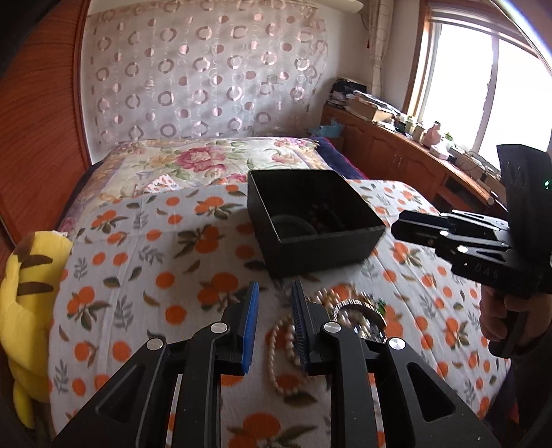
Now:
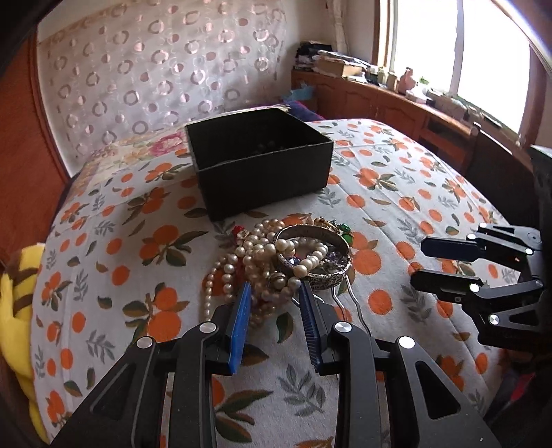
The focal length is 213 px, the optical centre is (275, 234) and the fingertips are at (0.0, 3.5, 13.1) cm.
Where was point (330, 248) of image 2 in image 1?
[371, 323]
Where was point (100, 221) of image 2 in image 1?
[144, 245]
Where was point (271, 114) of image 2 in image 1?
[329, 178]
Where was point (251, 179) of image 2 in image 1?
[318, 252]
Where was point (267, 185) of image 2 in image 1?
[328, 257]
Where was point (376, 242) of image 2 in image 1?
[401, 315]
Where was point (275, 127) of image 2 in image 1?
[330, 191]
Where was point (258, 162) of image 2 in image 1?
[327, 240]
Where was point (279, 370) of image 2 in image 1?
[324, 411]
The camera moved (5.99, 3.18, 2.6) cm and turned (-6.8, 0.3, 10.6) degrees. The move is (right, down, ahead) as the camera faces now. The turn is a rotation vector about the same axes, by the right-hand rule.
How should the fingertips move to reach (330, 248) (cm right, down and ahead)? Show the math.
In image 1: (371, 323)
Lens distortion: too large to triangulate
Depth ≈ 15.9 cm
Right of the camera = (x - centre x) * depth / focal length = (330 - 275) * 15.9 / 213 = 4.1 cm
Down from the camera = (y - centre y) * depth / focal length = (248 - 234) * 15.9 / 213 = 1.0 cm
From the fingertips = (right, down, depth) - fingertips = (4.1, 1.0, 15.9) - (0.0, 3.5, 13.1) = (4.1, -2.5, 2.8) cm
If I closed now, would that point be between the fingertips? no
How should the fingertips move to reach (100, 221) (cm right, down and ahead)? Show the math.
In image 1: (144, 245)
Lens distortion: too large to triangulate
Depth ≈ 19.5 cm
Right of the camera ≈ -21.6 cm
Down from the camera ≈ -1.6 cm
From the fingertips = (right, down, depth) - fingertips = (-21.6, -1.6, 19.5) - (0.0, 3.5, 13.1) = (-21.6, -5.1, 6.4) cm
If I closed now, would that point be between the fingertips? no
